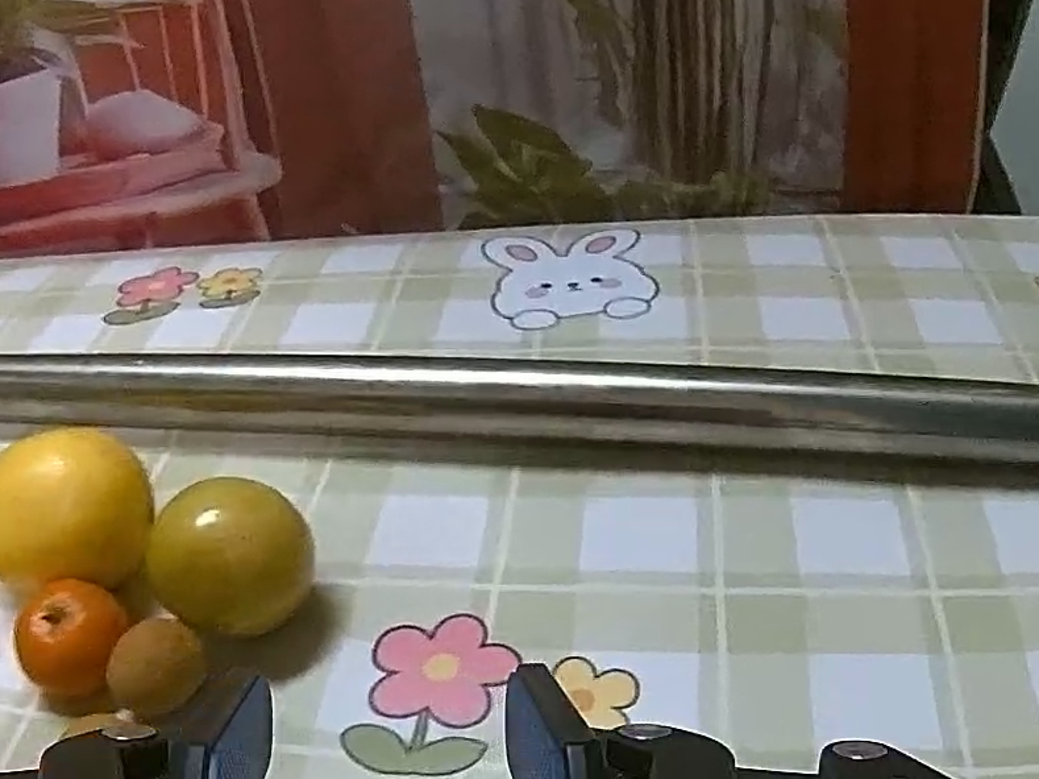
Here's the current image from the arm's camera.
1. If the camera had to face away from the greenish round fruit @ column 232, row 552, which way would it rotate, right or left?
Right
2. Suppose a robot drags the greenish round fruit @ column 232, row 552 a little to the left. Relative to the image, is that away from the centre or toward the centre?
Away from the centre
